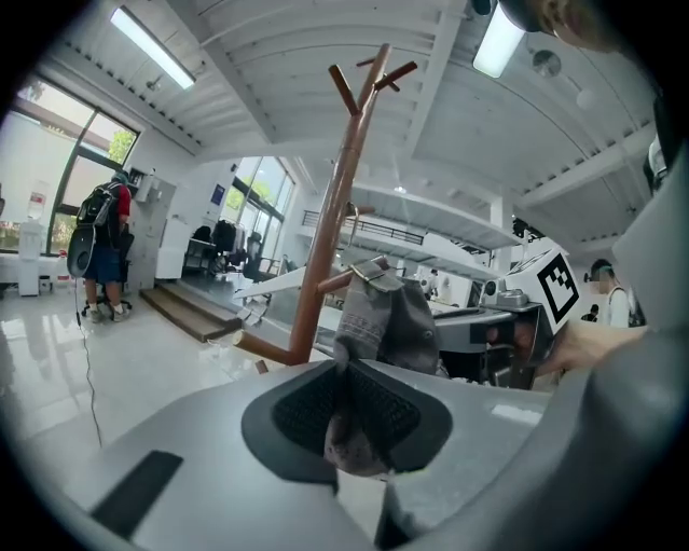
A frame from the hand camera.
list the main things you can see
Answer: A brown wooden rack, grey fabric, black gripper pads, a white block with a black-and-white marker, a few people, office chairs, windows and ceiling lights.
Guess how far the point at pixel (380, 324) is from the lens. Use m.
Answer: 0.12 meters.
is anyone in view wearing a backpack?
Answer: Yes, the person standing on the left has a dark backpack on.
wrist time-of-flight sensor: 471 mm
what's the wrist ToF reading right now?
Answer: 471 mm
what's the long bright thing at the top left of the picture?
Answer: It's a ceiling light.
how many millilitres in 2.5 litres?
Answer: 2.5 litres is 2500 millilitres.
